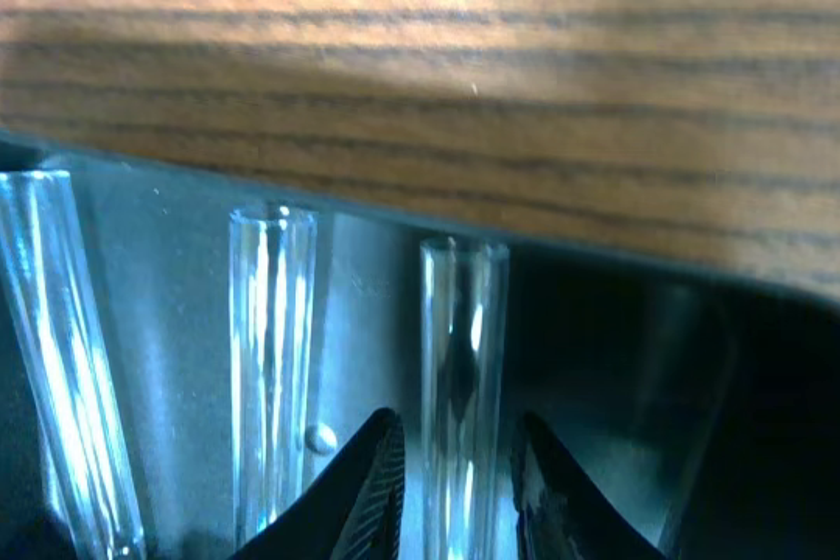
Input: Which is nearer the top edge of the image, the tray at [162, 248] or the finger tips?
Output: the tray at [162, 248]
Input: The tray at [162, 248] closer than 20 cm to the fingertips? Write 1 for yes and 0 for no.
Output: 1
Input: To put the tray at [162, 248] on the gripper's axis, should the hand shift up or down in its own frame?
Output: up
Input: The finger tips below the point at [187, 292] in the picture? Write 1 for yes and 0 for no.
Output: 1
